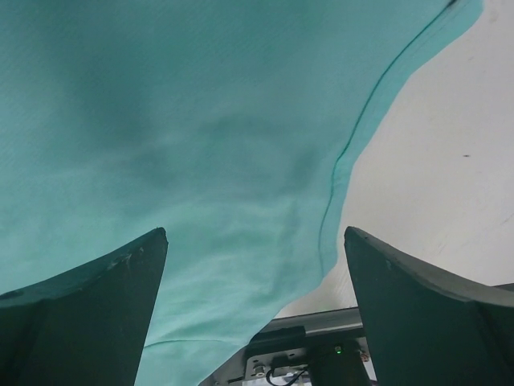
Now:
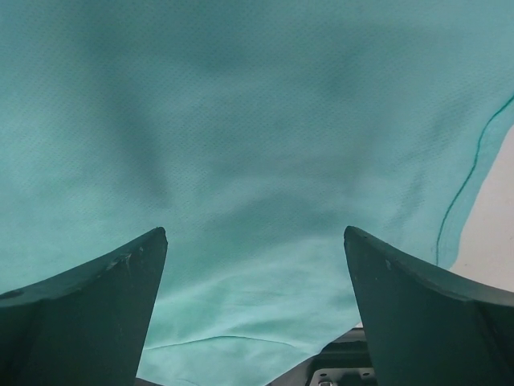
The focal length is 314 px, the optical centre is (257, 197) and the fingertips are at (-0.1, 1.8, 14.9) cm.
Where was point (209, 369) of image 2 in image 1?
[154, 372]
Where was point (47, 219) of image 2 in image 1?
out of view
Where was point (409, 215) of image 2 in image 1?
[294, 232]
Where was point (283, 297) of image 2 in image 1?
[207, 304]
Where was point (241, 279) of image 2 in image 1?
[167, 294]
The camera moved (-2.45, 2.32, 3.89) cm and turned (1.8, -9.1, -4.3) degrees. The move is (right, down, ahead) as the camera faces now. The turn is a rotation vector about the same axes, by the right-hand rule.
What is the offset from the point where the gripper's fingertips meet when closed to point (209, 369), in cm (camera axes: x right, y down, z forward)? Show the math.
Match in image 1: (154, 372)
Lens distortion: small, but the parallax is too slight for a reliable depth
Depth by eye ≈ 28.1 cm
Right of the camera ≈ -4.4 cm
Down from the camera ≈ 15.6 cm
From the fingertips = (right, down, depth) − fingertips = (-4.4, 15.6, 28.1) − (-0.1, 1.8, 14.9) = (-4.3, 13.8, 13.2) cm
Between the fingers? no
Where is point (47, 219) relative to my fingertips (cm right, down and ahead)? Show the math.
Match in image 1: out of view, so can't triangulate
Depth by eye ≈ 16.3 cm
Right of the camera = (x − centre x) × depth / focal length = (47 − 257) × 16.3 / 314 = -10.9 cm
Down from the camera = (y − centre y) × depth / focal length = (219 − 197) × 16.3 / 314 = 1.1 cm
From the fingertips = (right, down, depth) − fingertips = (-10.9, 1.1, 16.3) − (-0.1, 1.8, 14.9) = (-10.8, -0.7, 1.4) cm
Between the fingers? no
